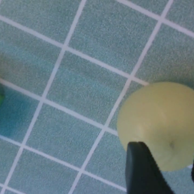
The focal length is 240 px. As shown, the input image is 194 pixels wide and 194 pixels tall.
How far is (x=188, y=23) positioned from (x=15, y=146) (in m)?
0.15

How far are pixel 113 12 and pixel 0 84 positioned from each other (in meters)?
0.09

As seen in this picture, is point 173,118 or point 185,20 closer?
point 173,118

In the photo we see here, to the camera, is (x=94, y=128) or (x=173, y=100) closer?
(x=173, y=100)

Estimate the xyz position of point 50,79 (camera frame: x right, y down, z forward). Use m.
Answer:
(-0.033, -0.012, 0.169)

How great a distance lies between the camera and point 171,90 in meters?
0.14

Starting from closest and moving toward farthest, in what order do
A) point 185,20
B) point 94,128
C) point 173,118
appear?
point 173,118 < point 185,20 < point 94,128

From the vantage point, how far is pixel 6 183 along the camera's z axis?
192mm

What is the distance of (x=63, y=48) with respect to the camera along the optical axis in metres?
0.16

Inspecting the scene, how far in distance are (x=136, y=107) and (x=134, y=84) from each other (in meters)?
0.03

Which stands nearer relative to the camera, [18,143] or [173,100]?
[173,100]

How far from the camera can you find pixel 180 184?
0.19m

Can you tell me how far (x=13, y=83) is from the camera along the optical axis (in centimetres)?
17.0

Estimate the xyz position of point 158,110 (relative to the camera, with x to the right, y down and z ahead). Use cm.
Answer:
(3.3, 0.7, 13.6)

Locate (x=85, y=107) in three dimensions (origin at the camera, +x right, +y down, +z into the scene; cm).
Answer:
(-0.8, 0.7, 17.4)

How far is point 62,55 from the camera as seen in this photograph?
0.538ft

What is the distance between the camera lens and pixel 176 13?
6.17 inches

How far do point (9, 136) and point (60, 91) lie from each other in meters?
0.05

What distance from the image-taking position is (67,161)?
186 millimetres

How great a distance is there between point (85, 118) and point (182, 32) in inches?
3.30

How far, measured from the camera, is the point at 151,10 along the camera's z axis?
15.6cm

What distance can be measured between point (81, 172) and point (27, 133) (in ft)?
0.17

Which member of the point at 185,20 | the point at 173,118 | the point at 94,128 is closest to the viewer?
the point at 173,118
